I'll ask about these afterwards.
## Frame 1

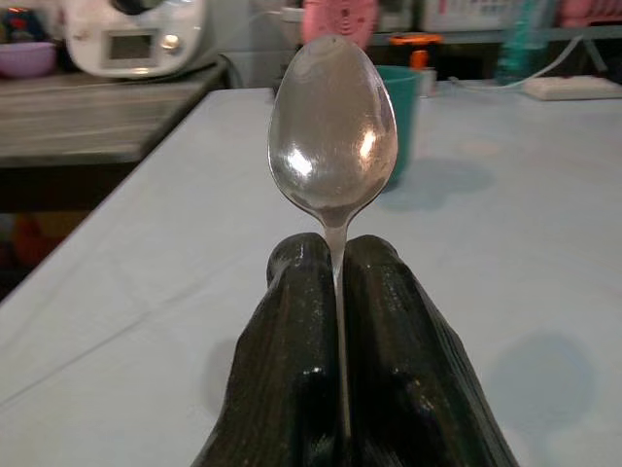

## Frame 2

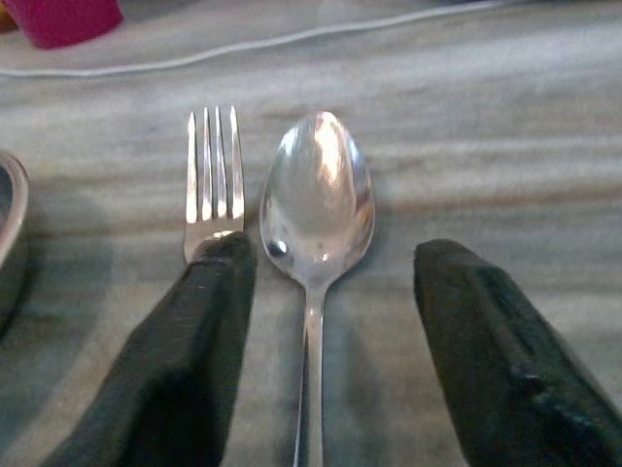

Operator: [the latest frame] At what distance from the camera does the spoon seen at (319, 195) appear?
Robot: 13.9 centimeters
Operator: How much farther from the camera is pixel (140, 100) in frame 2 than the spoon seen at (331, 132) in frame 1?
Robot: 10.7 centimeters
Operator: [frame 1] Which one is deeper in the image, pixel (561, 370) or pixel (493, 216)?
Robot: Pixel (493, 216)
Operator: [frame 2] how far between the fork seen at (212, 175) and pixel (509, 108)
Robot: 12.8 centimeters
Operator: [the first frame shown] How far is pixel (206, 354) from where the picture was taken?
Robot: 19.4 centimeters
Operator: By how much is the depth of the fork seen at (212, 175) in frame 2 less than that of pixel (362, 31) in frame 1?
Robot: 51.4 centimeters
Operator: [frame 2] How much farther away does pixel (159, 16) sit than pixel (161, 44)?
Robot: 4.6 centimeters
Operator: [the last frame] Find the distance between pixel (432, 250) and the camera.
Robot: 10.5 centimeters
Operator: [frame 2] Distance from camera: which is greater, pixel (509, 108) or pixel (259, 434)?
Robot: Pixel (509, 108)
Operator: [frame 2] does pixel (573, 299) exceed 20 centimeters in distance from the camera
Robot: Nope
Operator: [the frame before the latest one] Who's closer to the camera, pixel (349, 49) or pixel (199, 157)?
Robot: Pixel (349, 49)
